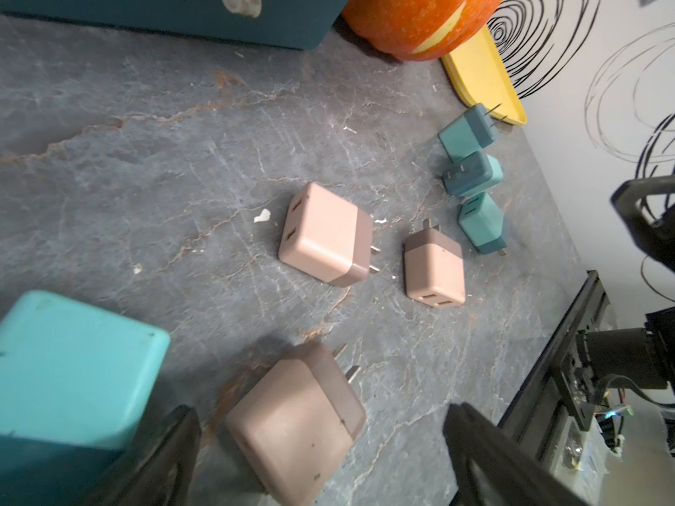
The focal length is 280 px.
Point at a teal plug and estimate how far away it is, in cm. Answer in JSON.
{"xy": [480, 218], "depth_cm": 27.2}
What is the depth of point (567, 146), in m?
0.567
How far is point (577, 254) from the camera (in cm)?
53.4
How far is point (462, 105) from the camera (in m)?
0.396
